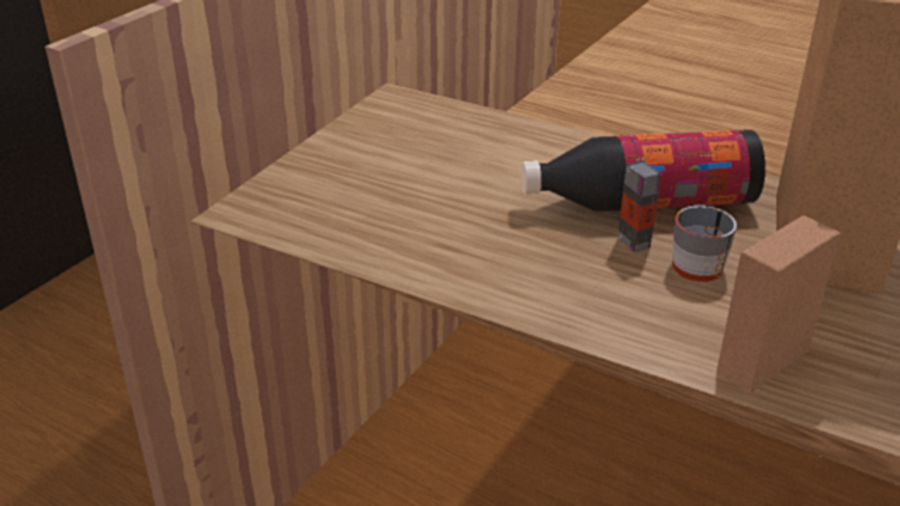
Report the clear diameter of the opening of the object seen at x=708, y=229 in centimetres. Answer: 5
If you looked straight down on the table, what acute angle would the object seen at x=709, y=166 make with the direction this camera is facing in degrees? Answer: 83
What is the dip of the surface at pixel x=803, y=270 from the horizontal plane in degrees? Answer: 90
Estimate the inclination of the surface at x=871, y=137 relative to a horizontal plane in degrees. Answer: 90
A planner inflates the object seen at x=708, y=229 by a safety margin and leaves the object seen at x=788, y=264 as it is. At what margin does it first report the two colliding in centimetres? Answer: 7
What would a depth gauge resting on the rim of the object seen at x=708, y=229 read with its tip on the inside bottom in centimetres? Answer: 4
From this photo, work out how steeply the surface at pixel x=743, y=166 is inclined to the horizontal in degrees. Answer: 59
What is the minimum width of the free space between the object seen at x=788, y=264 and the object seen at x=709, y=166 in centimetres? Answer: 17
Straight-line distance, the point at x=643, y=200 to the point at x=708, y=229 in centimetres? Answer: 7
